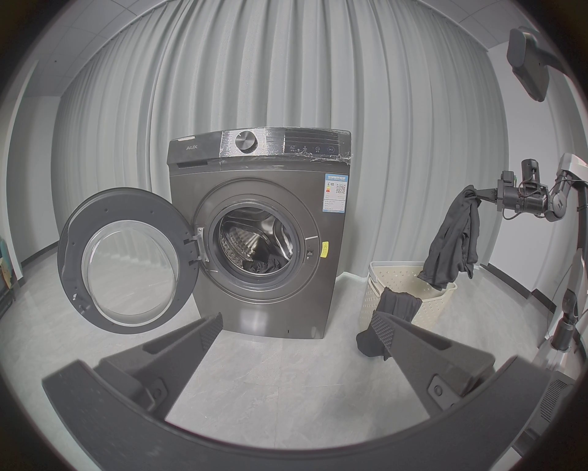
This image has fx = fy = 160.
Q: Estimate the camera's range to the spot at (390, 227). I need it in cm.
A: About 105.2 cm.
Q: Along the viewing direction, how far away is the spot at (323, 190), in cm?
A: About 44.4 cm.
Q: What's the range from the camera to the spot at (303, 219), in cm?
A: About 48.4 cm.
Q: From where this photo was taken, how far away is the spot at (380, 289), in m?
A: About 0.542 m.
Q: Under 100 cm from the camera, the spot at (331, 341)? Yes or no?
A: Yes.
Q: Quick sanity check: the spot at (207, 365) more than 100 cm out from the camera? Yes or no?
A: No.
